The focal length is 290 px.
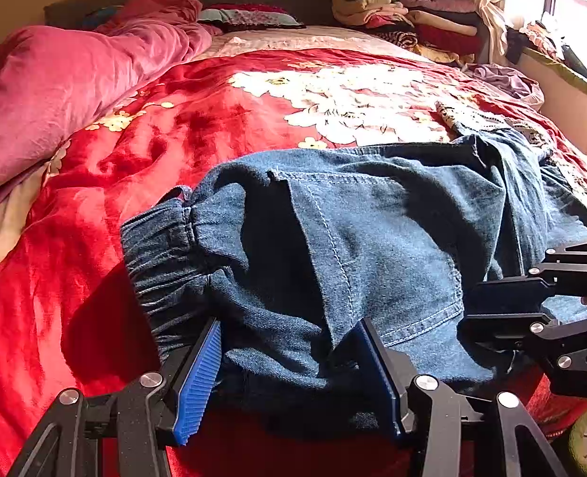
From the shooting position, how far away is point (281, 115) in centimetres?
28.6

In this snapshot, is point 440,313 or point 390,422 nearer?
point 390,422

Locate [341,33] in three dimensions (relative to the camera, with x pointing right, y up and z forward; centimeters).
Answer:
(24.1, 102.6, 118.5)

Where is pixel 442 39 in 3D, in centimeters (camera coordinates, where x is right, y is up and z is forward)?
(92.4, 125.3, 132.8)

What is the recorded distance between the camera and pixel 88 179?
23.2cm

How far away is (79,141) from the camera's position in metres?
0.250

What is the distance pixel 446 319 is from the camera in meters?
0.138

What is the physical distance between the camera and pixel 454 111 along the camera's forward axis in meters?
0.314

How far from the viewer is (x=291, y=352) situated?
10.8 centimetres

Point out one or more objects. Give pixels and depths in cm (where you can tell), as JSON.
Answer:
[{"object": "stretchy waistband", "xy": [165, 257], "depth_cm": 11.4}, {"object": "crumpled pink quilt", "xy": [50, 110]}, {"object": "blue denim pants", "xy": [334, 236], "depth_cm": 13.0}]

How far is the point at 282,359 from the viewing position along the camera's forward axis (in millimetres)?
106

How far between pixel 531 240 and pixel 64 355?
325mm

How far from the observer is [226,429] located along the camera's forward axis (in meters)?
0.110

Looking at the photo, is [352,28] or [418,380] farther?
[352,28]

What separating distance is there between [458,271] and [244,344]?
0.443ft

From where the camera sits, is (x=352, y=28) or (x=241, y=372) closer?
(x=241, y=372)

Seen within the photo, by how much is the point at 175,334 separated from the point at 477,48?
7.137 ft

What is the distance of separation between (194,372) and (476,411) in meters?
0.088
